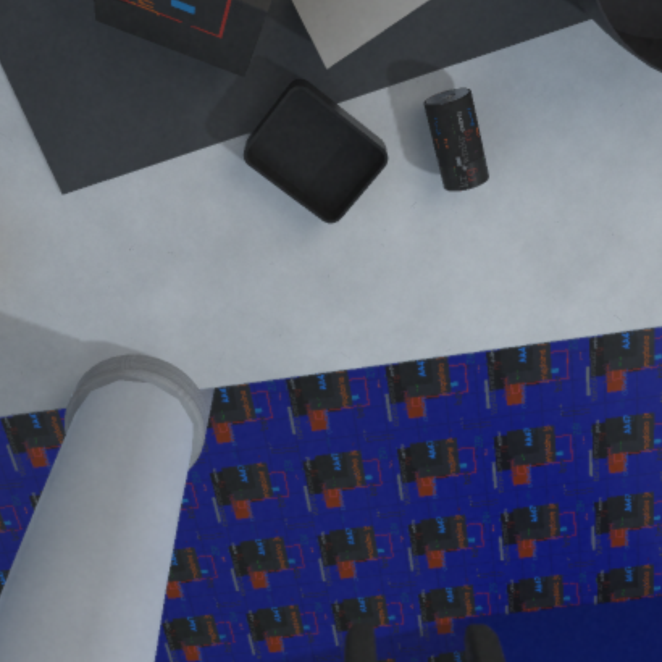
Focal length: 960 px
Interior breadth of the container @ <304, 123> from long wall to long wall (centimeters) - 5 centimeters
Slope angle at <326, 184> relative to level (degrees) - 0 degrees
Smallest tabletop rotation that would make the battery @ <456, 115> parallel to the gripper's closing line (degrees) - 73 degrees
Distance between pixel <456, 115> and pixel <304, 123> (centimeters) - 8 centimeters
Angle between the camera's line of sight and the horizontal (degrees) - 63 degrees
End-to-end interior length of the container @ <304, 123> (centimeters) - 6 centimeters
